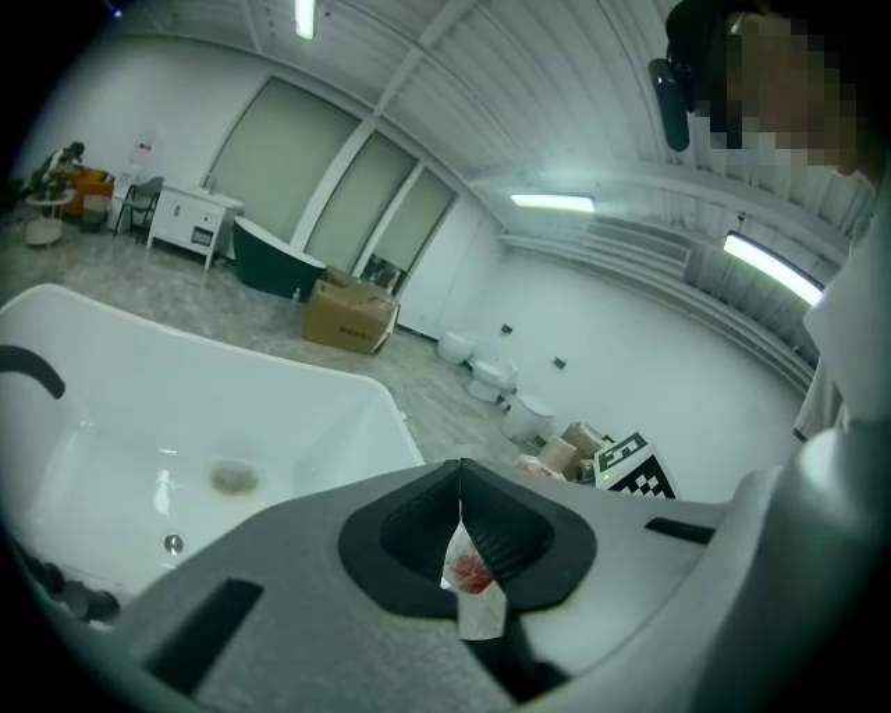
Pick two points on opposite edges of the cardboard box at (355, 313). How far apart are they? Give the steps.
Real size: about 84.8 cm
Edges: (309, 302), (395, 323)
Size in the image = sqrt((395 - 309)^2 + (323 - 302)^2) = 89 px
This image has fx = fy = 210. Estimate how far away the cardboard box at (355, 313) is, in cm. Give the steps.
Depth = focal length * real size / size in the image = 210 * 84.8 / 89 = 200.1 cm
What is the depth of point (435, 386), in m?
2.504
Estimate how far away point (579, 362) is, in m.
2.664
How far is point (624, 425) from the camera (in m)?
2.084
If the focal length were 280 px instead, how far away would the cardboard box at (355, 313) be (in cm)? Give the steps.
Depth = focal length * real size / size in the image = 280 * 84.8 / 89 = 266.8 cm
